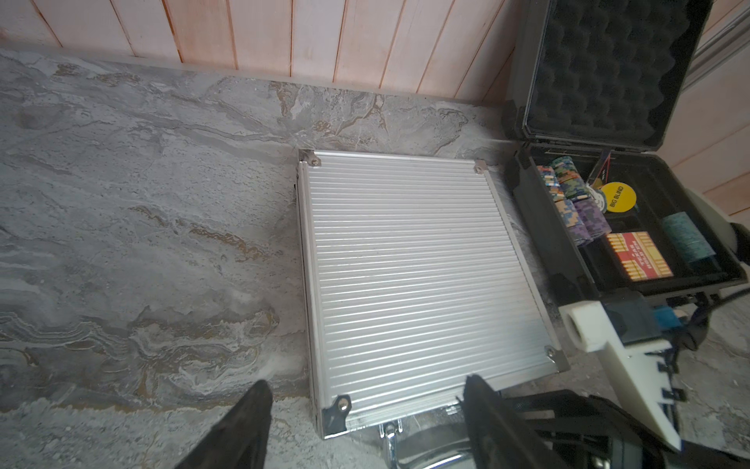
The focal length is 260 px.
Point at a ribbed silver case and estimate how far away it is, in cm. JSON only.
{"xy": [425, 306], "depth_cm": 20.0}
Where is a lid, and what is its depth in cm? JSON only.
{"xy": [618, 47], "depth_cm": 37.6}
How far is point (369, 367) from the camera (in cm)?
17.1
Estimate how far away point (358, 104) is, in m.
0.368
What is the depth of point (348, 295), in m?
0.187
